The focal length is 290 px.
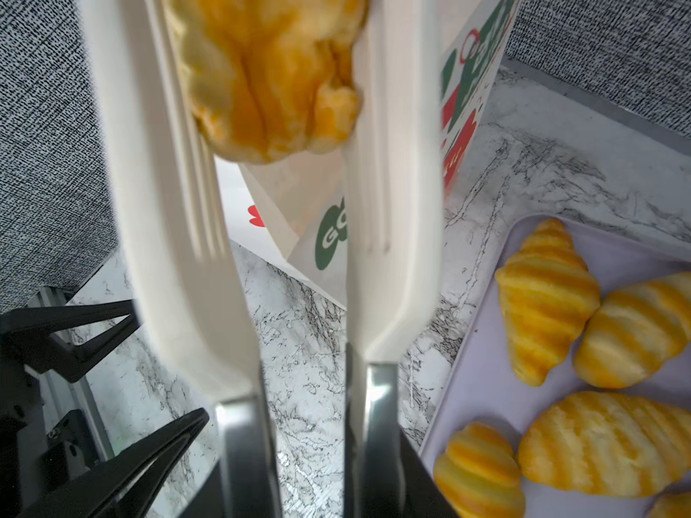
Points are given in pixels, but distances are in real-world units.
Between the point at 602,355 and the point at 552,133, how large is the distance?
0.24m

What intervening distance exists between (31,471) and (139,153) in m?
0.20

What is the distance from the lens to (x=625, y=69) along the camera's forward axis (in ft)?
1.14

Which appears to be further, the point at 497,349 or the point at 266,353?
the point at 266,353

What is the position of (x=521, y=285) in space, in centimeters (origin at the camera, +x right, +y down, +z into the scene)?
(16.0, 2.2, 28.4)

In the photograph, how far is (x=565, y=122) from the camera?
0.36 meters

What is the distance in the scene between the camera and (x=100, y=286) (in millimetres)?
436

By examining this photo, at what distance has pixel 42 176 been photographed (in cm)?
36.9

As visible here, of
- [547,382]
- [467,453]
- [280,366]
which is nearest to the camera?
[467,453]

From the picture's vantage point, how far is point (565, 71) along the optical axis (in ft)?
1.26

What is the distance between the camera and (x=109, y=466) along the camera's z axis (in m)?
0.13

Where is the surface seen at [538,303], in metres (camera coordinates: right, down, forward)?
(0.170, 0.036, 0.275)

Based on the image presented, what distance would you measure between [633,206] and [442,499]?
0.39 meters

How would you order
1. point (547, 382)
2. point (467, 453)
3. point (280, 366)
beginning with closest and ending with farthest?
point (467, 453), point (547, 382), point (280, 366)

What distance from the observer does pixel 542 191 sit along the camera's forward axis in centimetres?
34.5

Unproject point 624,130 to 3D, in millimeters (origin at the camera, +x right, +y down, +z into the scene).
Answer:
(307, -134, 345)

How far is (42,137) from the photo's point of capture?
0.34 metres

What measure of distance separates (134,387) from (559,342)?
497 mm

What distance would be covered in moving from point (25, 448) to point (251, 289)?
9.89 inches

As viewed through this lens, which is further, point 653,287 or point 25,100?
point 25,100

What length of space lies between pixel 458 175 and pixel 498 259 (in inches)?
4.18

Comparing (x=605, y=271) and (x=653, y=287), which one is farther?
(x=605, y=271)

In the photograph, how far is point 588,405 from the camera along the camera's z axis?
10.26 inches
